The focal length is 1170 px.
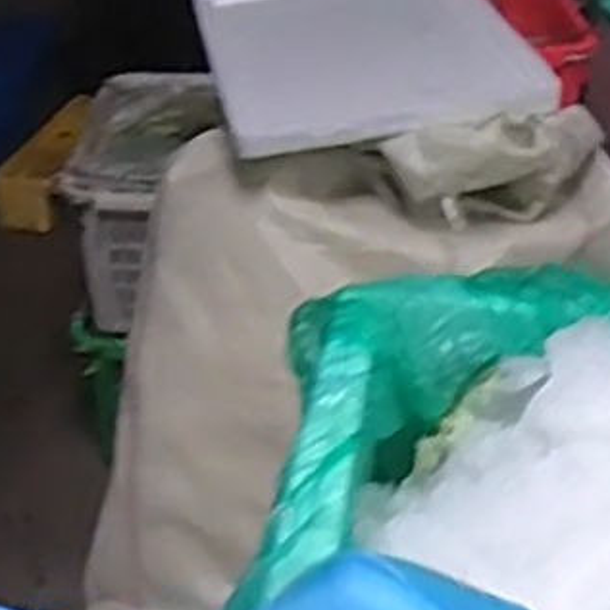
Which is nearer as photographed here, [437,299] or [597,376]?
[597,376]

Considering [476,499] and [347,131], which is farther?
[347,131]

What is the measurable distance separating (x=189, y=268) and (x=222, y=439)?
21.3 centimetres

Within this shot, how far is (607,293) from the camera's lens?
2.371 ft

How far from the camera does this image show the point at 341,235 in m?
1.420

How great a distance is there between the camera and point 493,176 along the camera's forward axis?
1.362 meters

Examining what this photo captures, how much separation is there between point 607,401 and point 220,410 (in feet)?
2.892

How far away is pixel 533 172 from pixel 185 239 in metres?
0.445

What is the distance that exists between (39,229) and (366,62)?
1446 mm

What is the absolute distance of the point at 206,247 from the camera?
4.760 ft

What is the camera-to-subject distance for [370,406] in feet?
2.061

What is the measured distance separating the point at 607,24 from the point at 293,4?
68.4 centimetres

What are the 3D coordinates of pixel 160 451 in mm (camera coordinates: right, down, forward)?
(-178, 180, 1507)

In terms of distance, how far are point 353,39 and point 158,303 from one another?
42.4 centimetres

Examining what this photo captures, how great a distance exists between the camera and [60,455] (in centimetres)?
203.1

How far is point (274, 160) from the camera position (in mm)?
1407

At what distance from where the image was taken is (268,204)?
1.369 m

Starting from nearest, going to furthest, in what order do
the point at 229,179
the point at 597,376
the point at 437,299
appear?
the point at 597,376 < the point at 437,299 < the point at 229,179

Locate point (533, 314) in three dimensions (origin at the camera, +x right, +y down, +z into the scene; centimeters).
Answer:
(14.2, 0.6, 72.2)

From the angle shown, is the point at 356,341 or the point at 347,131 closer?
the point at 356,341

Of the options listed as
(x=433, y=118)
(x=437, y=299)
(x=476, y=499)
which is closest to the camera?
(x=476, y=499)

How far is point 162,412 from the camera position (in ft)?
4.941

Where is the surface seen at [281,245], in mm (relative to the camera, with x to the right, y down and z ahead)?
(-27, -72, 1400)
